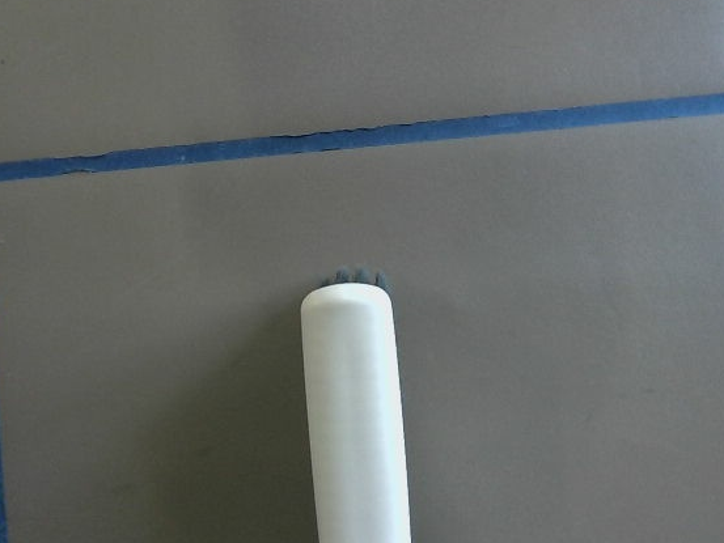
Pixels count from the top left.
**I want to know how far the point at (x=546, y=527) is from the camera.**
30.6 centimetres

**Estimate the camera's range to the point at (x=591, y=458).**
30.4 centimetres

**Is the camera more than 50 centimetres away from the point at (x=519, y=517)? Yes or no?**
no

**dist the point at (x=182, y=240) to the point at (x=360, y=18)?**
14.6 centimetres

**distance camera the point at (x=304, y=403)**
31.4 centimetres

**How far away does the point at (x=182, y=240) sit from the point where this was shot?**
31.7 centimetres

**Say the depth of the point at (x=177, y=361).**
31.8 centimetres

